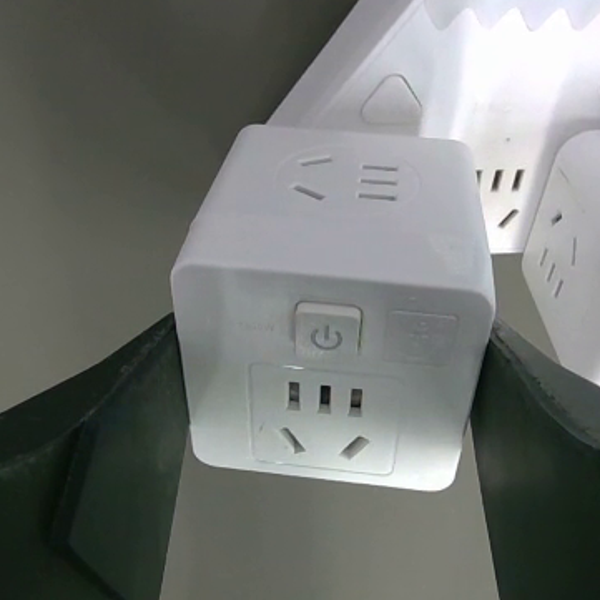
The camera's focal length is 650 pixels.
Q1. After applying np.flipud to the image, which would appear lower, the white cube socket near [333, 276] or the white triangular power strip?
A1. the white triangular power strip

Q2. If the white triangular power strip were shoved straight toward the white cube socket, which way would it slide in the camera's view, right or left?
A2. left

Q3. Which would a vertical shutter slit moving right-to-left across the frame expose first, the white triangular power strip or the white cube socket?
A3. the white triangular power strip

